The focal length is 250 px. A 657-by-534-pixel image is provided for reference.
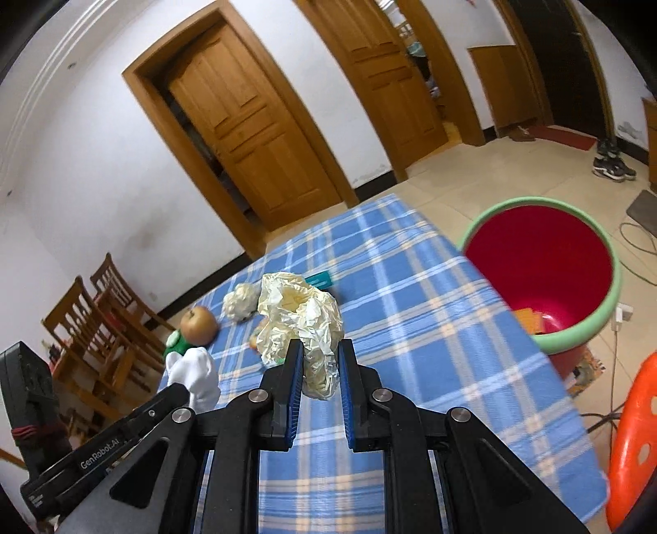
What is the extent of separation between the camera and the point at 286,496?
0.161m

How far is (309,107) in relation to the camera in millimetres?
1444

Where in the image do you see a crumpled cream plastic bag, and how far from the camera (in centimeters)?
(304, 316), 12.3 centimeters

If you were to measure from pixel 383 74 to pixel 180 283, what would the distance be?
8.458 ft

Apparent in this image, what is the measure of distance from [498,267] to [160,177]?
207.1 centimetres

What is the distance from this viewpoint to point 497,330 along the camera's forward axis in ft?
0.601

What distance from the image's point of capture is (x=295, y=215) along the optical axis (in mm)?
2224

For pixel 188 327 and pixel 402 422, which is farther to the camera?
pixel 188 327

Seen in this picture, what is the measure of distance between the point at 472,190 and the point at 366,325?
147.1 cm

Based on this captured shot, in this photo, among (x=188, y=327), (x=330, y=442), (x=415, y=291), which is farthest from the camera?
(x=188, y=327)

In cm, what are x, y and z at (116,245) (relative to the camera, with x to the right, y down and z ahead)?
(-186.1, -31.9, 172.3)

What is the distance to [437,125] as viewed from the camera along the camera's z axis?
1.941 meters

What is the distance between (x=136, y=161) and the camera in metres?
1.397

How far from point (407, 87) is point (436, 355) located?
241.5 centimetres

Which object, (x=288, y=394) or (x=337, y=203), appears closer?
(x=288, y=394)

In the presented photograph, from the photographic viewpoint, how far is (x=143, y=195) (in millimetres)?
1562

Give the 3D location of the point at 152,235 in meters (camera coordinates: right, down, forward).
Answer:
(-1.430, -0.379, 1.766)

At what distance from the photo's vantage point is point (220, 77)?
1419 mm
